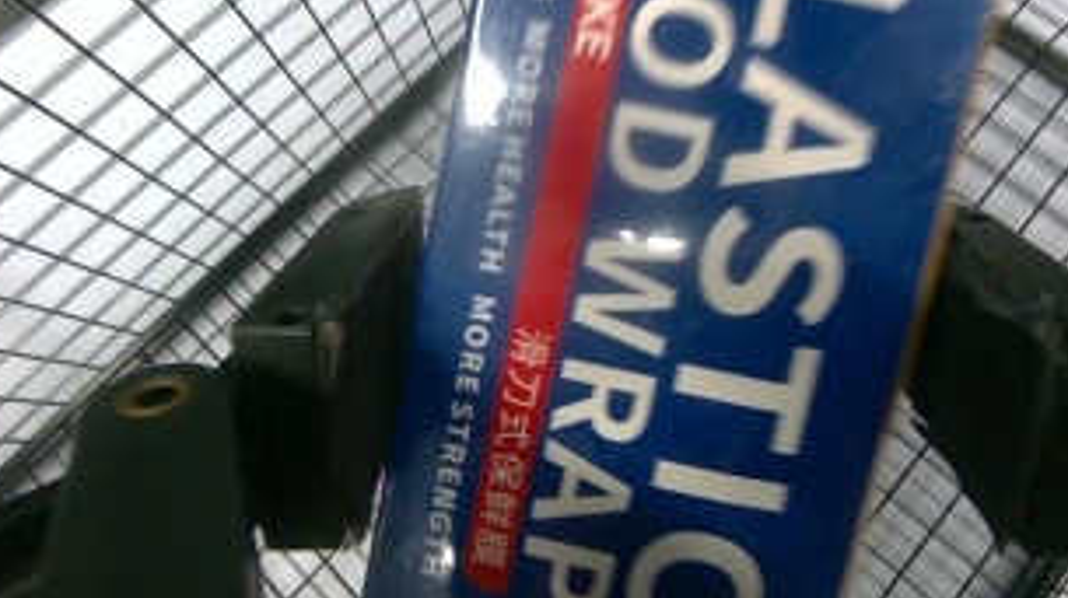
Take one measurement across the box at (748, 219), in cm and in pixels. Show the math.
Physical span ≈ 4.9 cm
Endpoints: (446, 162), (931, 254)
Apparent span = √((931 − 446)² + (254 − 162)²) = 494 px
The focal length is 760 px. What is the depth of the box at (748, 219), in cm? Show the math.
Distance from the camera = focal length × physical span / apparent span = 760 × 4.9 / 494 = 7.5 cm
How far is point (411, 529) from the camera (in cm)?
7.1
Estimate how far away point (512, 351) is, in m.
0.080
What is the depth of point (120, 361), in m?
0.202
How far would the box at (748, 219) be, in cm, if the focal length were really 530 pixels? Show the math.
Distance from the camera = focal length × physical span / apparent span = 530 × 4.9 / 494 = 5.3 cm
